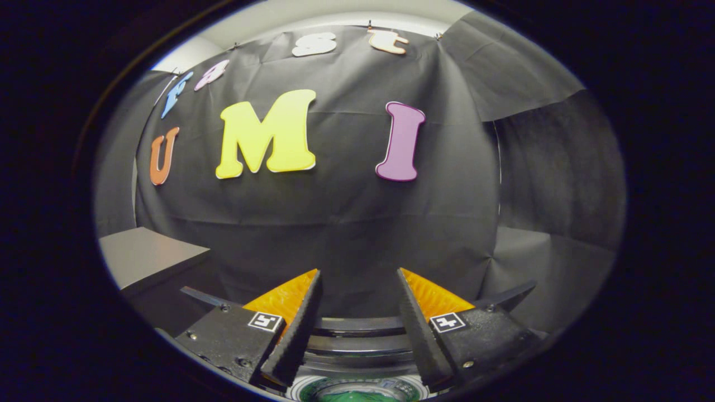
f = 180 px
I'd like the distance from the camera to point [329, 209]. 52.7 cm from the camera.
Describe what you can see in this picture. A fisheye view shows two black and orange gripper fingers with square markers in front of a black cloth backdrop decorated with colorful letters.
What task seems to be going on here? No clear task is under way; the open, empty gripper is just facing a black backdrop with letters on it.
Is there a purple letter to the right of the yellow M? Yes, a purple I.
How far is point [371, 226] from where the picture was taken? I'd say 54.9 cm.
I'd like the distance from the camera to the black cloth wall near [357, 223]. 54.3 cm or so.
